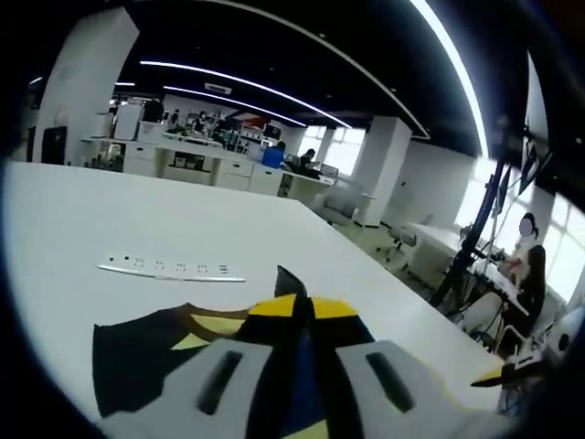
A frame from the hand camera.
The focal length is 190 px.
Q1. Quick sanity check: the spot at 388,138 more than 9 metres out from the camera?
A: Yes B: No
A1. B

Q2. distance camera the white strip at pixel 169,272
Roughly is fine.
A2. 0.3 metres

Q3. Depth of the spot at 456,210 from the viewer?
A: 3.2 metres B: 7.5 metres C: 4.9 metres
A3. A

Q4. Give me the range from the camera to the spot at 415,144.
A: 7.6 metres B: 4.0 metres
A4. B

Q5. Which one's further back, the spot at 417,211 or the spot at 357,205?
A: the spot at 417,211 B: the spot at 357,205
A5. A

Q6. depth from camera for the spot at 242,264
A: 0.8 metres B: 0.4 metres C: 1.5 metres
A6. B

